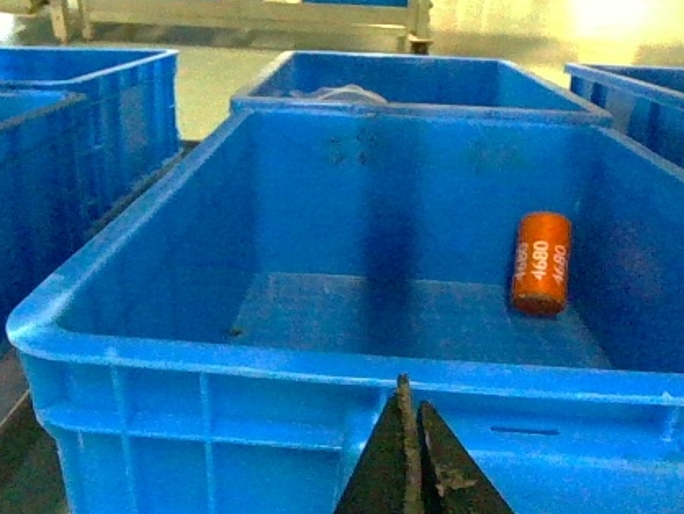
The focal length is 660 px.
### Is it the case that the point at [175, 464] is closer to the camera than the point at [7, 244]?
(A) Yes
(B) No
(A) Yes

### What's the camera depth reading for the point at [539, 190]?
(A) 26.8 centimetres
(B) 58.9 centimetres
(B) 58.9 centimetres

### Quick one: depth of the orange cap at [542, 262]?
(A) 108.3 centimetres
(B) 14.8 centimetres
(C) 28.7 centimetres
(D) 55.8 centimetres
(D) 55.8 centimetres

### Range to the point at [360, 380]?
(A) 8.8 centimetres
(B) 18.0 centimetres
(B) 18.0 centimetres

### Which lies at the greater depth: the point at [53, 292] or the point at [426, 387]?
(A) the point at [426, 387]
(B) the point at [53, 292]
(B) the point at [53, 292]

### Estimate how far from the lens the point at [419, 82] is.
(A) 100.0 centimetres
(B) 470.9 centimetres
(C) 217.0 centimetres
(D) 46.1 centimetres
(A) 100.0 centimetres

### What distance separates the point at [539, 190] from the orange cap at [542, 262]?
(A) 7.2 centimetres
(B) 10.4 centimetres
(A) 7.2 centimetres

